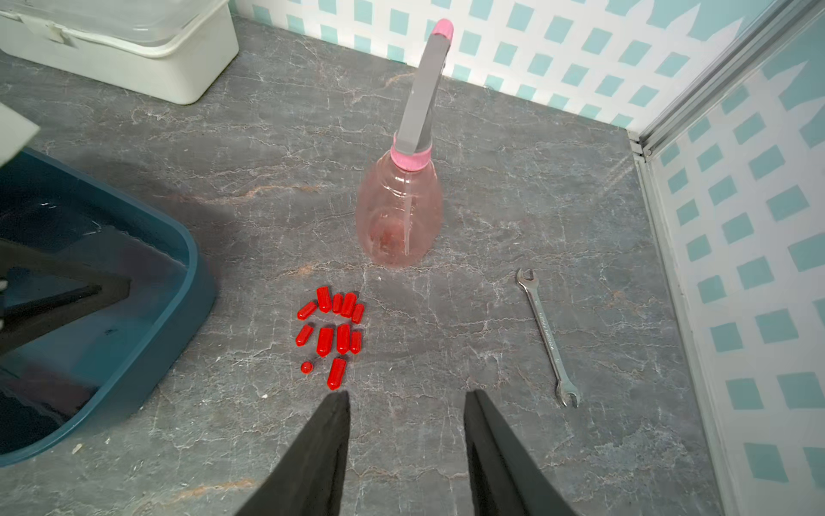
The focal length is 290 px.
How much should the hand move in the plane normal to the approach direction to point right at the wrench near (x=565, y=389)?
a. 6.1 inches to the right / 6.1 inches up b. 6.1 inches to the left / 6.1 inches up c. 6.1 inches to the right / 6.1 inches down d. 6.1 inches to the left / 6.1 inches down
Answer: c
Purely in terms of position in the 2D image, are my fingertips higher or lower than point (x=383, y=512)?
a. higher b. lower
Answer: a
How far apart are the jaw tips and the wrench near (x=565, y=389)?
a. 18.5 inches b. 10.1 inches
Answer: b
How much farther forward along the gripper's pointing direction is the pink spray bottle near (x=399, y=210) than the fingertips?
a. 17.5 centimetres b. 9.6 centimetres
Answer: a
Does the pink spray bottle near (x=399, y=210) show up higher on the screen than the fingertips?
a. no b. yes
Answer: b
